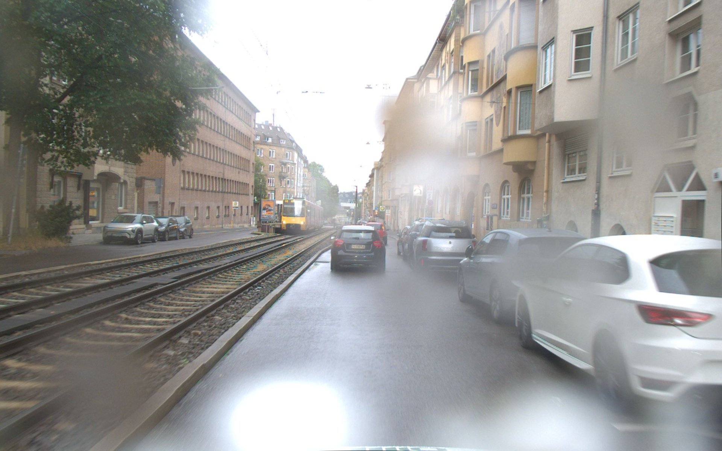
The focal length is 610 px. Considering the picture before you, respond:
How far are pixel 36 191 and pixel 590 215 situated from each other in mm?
26966

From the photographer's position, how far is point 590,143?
17785 mm

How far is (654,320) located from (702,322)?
1.12 feet

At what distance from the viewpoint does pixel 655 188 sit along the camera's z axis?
13.9m

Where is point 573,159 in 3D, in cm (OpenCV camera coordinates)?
(676, -194, 1989)

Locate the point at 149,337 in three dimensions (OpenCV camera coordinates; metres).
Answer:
(-2.99, 1.52, 8.36)

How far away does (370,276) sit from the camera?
58.1 ft

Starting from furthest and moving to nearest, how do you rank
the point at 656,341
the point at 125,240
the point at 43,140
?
the point at 125,240 > the point at 43,140 > the point at 656,341

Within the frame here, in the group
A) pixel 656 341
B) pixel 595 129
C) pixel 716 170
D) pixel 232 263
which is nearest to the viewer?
pixel 656 341

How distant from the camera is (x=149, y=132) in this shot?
26.7m

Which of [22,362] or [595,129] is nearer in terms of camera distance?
[22,362]

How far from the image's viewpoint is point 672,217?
13.2m

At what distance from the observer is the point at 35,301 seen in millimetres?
11638

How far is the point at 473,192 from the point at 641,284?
3177 centimetres

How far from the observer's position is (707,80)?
470 inches

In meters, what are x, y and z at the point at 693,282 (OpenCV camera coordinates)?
(2.51, 0.45, 4.66)

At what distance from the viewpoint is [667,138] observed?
13.5 metres

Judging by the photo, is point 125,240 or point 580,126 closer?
point 580,126

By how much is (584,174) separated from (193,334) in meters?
13.8

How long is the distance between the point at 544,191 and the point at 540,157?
146 cm

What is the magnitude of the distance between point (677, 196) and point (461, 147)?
72.9ft

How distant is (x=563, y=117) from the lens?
17.6m

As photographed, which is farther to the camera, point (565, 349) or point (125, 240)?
point (125, 240)
